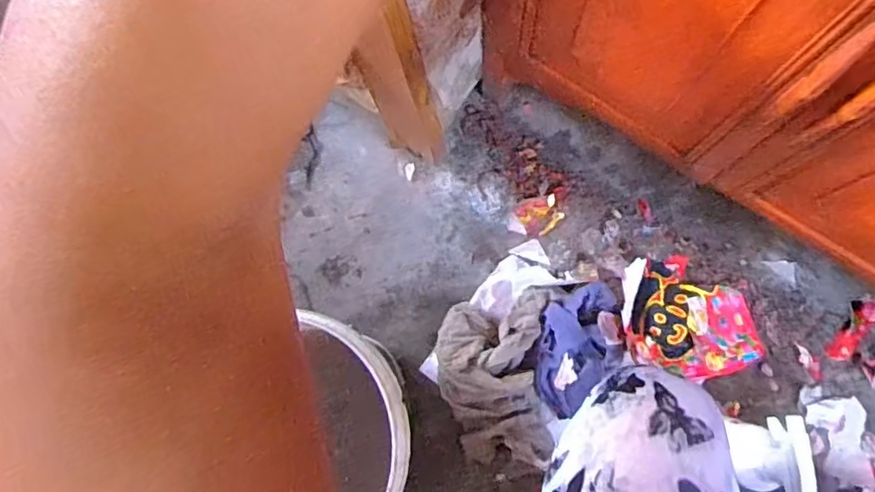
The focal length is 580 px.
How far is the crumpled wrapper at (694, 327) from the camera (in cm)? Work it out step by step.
Edge pixels: (622, 319), (754, 320)
True span: about 18.2 cm
Span in the image = sqrt((754 - 622)^2 + (320 - 319)^2) = 132 px
Distance = focal length * true span / span in the image = 580 * 18.2 / 132 = 80.0 cm
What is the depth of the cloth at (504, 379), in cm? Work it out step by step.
Edge pixels: (539, 287), (539, 470)
True span: about 24.0 cm
Span in the image = 470 - 287 = 183 px
Distance = focal length * true span / span in the image = 580 * 24.0 / 183 = 76.1 cm
